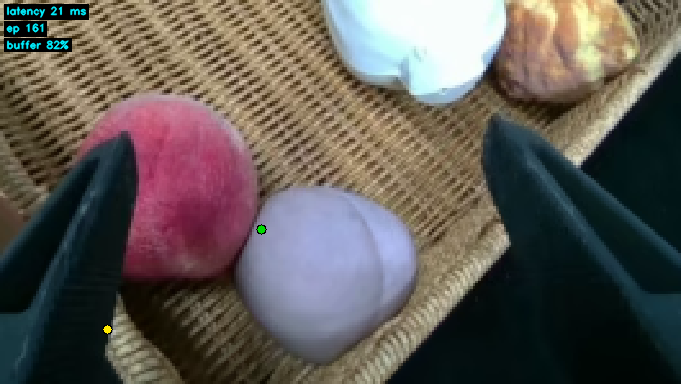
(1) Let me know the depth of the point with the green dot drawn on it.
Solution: Relative to the camera, the point with the green dot drawn on it sits at a depth of 192 mm.
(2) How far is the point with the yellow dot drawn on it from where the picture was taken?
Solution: From the look of it, the point with the yellow dot drawn on it is 102 mm from the camera.
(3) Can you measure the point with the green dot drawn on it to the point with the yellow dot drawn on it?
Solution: In the real scene, the point with the green dot drawn on it and the point with the yellow dot drawn on it are separated by 93 mm, point to point.
